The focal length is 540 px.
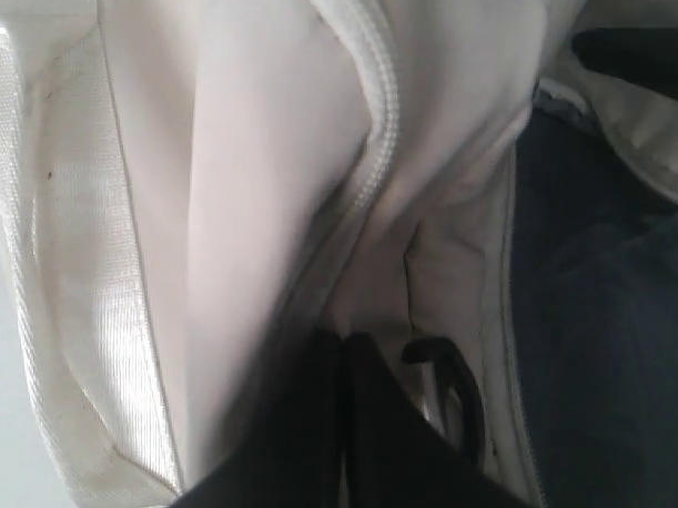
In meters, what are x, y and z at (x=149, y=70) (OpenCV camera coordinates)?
(-0.056, -0.055, 0.161)

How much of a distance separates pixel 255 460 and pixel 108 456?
12.0cm

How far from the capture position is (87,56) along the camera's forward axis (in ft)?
0.51

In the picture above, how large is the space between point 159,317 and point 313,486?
115 millimetres

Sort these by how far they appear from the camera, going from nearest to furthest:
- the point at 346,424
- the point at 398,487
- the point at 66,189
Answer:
the point at 398,487, the point at 346,424, the point at 66,189

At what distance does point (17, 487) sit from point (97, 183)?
0.11m

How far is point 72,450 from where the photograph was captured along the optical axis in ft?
0.53

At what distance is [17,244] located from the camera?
154 mm

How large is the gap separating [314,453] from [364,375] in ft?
0.08

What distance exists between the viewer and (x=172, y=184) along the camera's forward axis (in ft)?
0.54

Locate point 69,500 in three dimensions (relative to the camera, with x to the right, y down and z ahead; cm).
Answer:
(-9.0, 8.2, 18.9)

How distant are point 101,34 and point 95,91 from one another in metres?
0.02

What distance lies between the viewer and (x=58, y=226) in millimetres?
161

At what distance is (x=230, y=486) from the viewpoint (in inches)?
2.60

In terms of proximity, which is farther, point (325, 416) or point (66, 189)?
point (66, 189)

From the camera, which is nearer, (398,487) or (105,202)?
(398,487)

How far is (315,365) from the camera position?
100 mm

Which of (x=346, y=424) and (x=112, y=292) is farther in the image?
(x=112, y=292)

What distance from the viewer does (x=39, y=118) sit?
0.15m

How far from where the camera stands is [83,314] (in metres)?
0.17

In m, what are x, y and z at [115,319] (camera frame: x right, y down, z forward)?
(-0.067, 0.020, 0.167)

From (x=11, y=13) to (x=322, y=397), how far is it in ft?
0.45

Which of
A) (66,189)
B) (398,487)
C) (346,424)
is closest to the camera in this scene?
(398,487)
